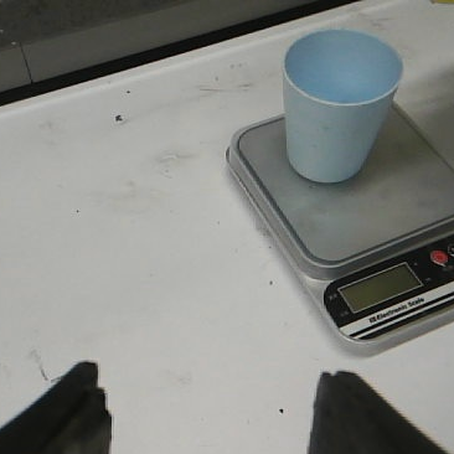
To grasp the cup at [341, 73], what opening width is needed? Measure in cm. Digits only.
6.6

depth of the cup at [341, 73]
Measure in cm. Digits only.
42.2

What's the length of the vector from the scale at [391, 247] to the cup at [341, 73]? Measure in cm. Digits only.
12.5

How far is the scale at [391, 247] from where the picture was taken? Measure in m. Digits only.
0.416

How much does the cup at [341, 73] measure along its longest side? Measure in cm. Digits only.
9.9

